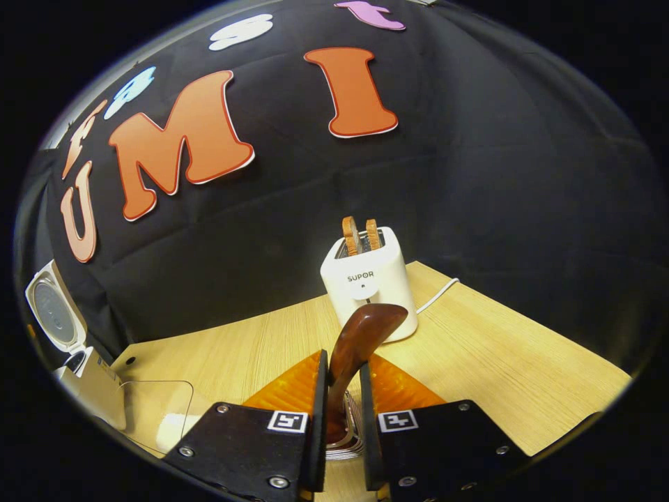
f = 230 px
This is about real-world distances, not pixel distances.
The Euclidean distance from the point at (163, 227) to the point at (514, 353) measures 68.1 centimeters.
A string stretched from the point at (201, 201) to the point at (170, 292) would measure 28.1 centimeters.
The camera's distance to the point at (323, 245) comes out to 49.1 centimeters.
